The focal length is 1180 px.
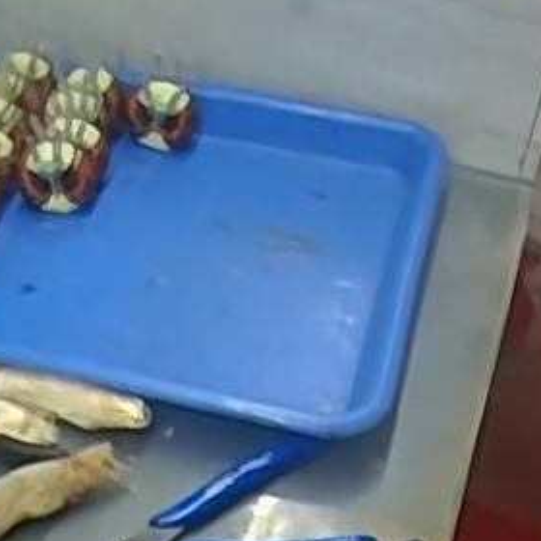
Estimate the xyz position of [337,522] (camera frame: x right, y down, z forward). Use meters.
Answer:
(0.030, 0.111, 0.516)

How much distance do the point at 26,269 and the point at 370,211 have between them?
0.199 meters

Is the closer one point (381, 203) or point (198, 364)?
point (198, 364)

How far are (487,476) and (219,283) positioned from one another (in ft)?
3.633

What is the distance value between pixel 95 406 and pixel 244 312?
10.4cm

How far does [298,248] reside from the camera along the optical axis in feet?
2.147

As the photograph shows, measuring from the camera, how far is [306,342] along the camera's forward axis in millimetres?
602

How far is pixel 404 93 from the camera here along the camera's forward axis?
0.707m

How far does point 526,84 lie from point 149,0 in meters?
0.226

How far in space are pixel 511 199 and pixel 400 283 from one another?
11.9 cm

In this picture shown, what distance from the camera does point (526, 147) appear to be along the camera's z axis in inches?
27.95

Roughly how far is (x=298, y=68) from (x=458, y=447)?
27.0 cm

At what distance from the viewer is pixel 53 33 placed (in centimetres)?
75.1

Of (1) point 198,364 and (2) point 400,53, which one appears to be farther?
(2) point 400,53

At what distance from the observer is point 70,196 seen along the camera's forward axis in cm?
66.2

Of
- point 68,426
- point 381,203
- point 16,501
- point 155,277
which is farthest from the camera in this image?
point 381,203

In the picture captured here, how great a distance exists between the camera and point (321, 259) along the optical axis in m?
0.647

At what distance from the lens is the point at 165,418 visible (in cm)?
55.2

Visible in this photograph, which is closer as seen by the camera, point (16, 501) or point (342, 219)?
point (16, 501)

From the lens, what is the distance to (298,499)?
0.559 m

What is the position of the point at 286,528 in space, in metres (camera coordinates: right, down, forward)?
(0.008, 0.116, 0.525)

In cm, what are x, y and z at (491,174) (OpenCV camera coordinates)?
(13.2, -5.7, 72.2)

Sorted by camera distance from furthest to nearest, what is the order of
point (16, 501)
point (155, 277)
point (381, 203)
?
point (381, 203)
point (155, 277)
point (16, 501)
